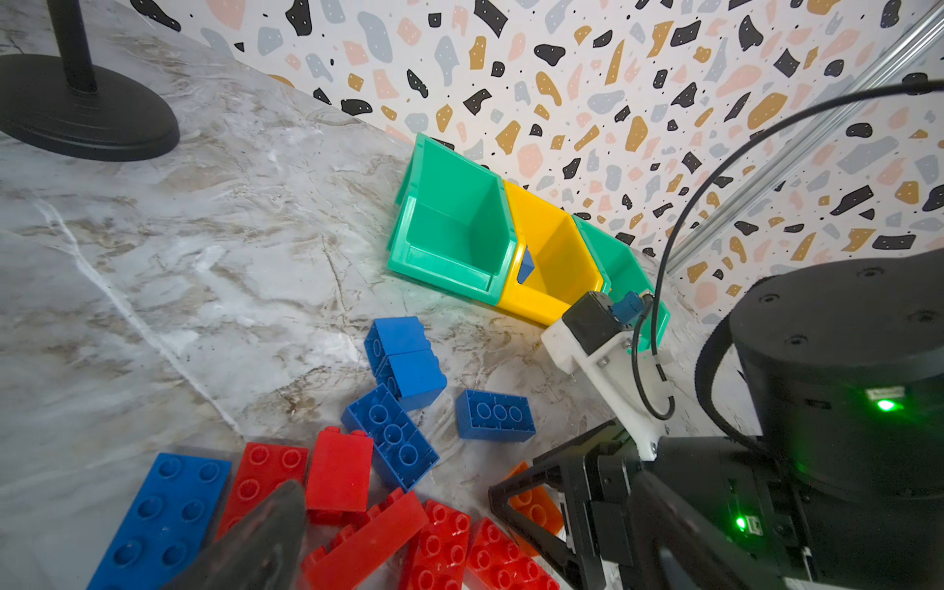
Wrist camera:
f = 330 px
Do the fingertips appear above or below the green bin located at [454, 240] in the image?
Below.
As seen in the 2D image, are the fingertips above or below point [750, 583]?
Above.
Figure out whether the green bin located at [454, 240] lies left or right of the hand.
Left.
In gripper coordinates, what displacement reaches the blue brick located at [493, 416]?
Right by 2.1cm, down by 10.3cm, forward by 13.5cm.
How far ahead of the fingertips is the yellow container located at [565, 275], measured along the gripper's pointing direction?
35.1cm.
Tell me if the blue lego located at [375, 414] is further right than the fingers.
No.
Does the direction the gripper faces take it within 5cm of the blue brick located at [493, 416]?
No.
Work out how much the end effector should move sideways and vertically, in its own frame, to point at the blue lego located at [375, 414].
Left by 6.1cm, down by 7.2cm.
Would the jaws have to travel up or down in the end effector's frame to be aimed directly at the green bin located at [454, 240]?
Down.
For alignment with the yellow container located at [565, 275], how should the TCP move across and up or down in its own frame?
Right by 13.3cm, down by 7.7cm.
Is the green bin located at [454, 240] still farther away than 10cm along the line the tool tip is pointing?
Yes.
